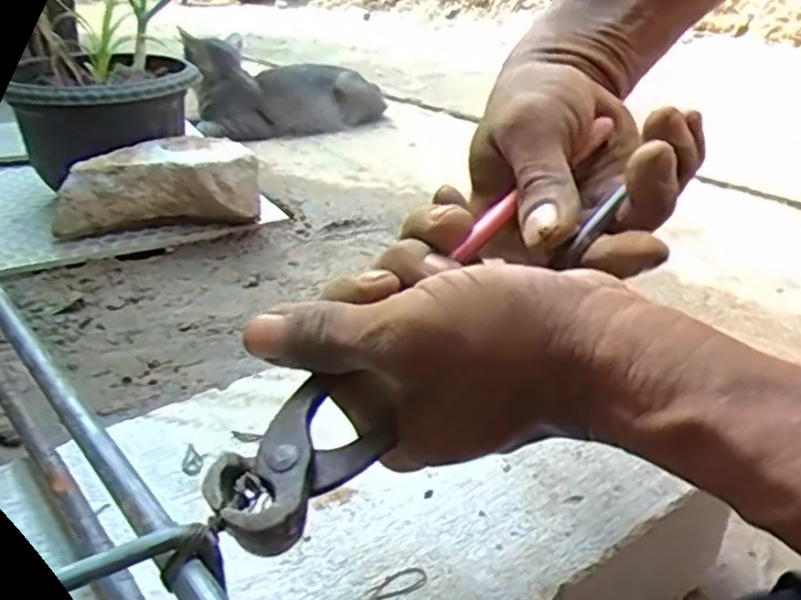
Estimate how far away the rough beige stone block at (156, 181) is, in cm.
80.9
